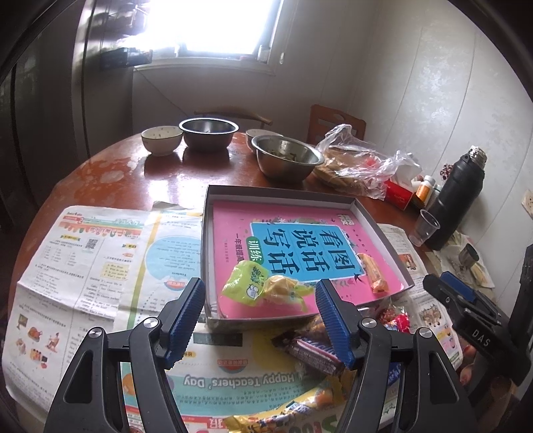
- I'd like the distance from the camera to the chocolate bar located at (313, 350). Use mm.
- Approximately 164 mm.
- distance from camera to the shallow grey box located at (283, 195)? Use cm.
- It's 36.8 cm away.
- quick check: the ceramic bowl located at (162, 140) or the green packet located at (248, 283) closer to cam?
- It looks like the green packet is nearer.
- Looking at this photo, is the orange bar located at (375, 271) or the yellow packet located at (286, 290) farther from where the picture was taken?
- The orange bar is further away.
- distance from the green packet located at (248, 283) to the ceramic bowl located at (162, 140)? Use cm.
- About 39.7 cm.
